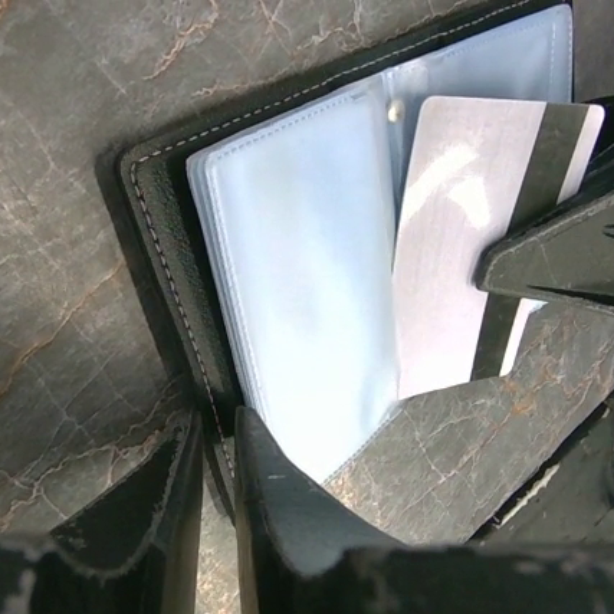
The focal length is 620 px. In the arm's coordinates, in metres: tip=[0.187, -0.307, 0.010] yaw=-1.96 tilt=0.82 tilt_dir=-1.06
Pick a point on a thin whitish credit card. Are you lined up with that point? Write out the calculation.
Thin whitish credit card: pixel (502, 150)
Where the gripper would land if it went straight down: (202, 415)
Offset right in the picture ≈ 0.085 m
Offset up in the picture ≈ 0.063 m
Picture right, in the arm's axes = (cos(yaw), sin(yaw)) = (cos(-1.96), sin(-1.96)) = (-0.379, -0.925)
Picture up, in the arm's axes = (-sin(yaw), cos(yaw)) = (0.925, -0.379)
Move = offset right × picture right + offset up × picture up = 0.085 × (-0.379, -0.925) + 0.063 × (0.925, -0.379) = (0.026, -0.103) m
New position = tip + move = (0.187, -0.307) + (0.026, -0.103) = (0.213, -0.410) m
Distance to move = √(0.026² + (-0.103)²) = 0.106 m
Lined up (within 0.02 m)? 0.106 ≥ 0.02, so no
